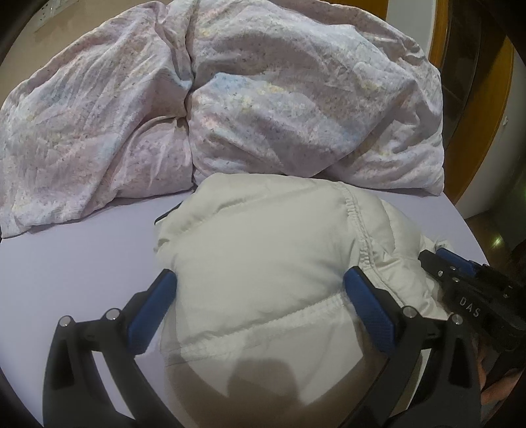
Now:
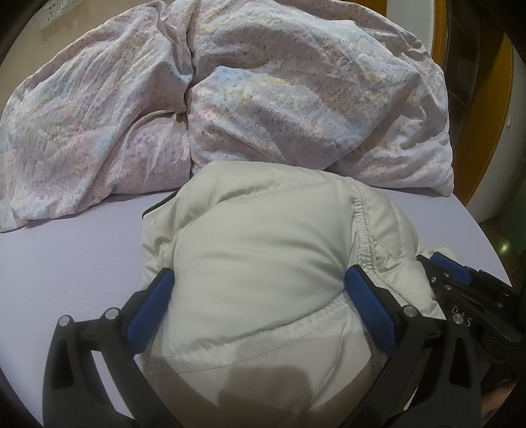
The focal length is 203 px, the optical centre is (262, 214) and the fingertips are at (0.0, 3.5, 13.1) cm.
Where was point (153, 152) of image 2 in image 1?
[157, 159]
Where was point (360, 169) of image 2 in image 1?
[353, 172]
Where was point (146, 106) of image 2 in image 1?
[147, 113]
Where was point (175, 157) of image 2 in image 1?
[177, 163]
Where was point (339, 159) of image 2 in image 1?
[333, 163]
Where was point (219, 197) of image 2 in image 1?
[219, 205]
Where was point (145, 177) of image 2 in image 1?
[149, 183]
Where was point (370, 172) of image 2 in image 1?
[362, 174]
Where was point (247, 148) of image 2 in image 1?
[246, 155]
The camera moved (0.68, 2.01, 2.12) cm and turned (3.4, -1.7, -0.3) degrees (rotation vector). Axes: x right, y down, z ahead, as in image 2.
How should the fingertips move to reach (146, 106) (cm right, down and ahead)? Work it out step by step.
In image 1: (147, 113)
Lens distortion: too large to triangulate
Estimated depth ~ 21.9 cm
Right of the camera ~ -16.2 cm
Down from the camera ~ -15.1 cm
From the fingertips = (right, down, depth) - fingertips = (-16.2, -15.1, 21.9) - (0.0, 3.5, 13.1) = (-16.2, -18.6, 8.8) cm
Between the fingers? no
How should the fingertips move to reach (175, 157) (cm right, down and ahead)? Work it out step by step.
In image 1: (177, 163)
Lens distortion: small
With the camera's turn undone = (177, 163) rotated by (-3.4, 1.7, 0.3) degrees = (185, 176)
Shift in y = 176 - 157 = 19 px
Pixels from centre = 176 - 214 = -38 px
Depth = (focal length * move down - pixels from centre * move ahead) / shift = (203 * 2.01 - (-38) * 2.12) / 19 = (408.03 - (-80.56)) / 19 = 488.59 / 19 = 25.7 cm
Right of the camera ~ -12.2 cm
Down from the camera ~ -8.0 cm
From the fingertips = (right, down, depth) - fingertips = (-12.2, -8.0, 25.7) - (0.0, 3.5, 13.1) = (-12.2, -11.5, 12.6) cm
Between the fingers? no
